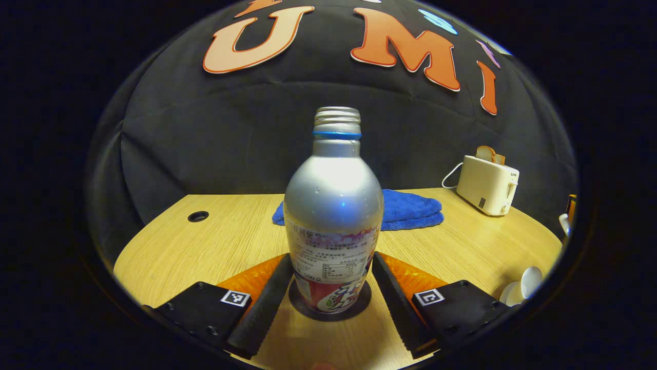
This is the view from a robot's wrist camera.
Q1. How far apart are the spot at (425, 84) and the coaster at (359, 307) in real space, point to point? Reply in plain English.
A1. Best guess: 22.1 inches.

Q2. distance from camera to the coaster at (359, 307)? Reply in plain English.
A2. I'd say 4.6 inches.

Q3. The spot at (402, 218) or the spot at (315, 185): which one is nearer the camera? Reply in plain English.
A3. I'd say the spot at (315, 185).

